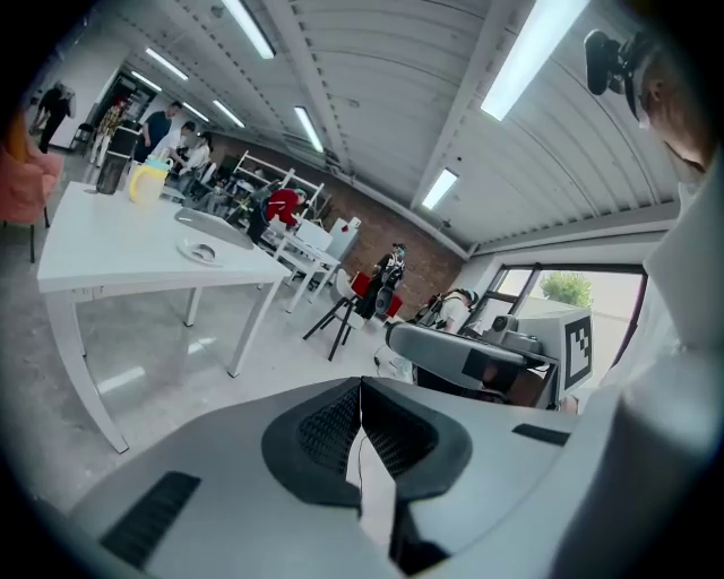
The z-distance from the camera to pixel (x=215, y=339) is 98.5 cm.
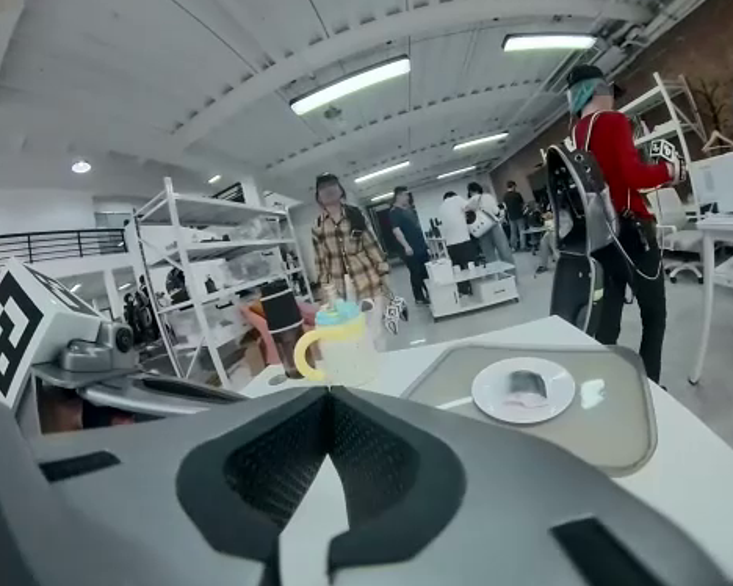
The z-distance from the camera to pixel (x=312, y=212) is 460.1 cm.
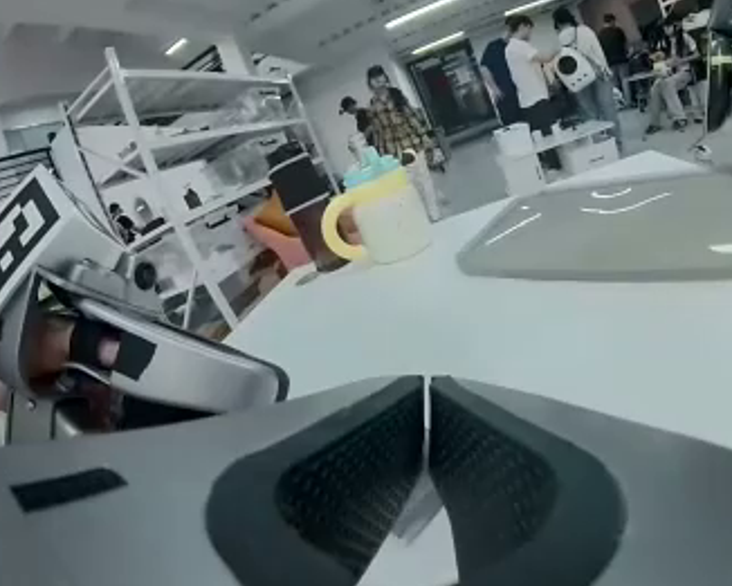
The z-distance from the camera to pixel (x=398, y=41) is 432.4 cm.
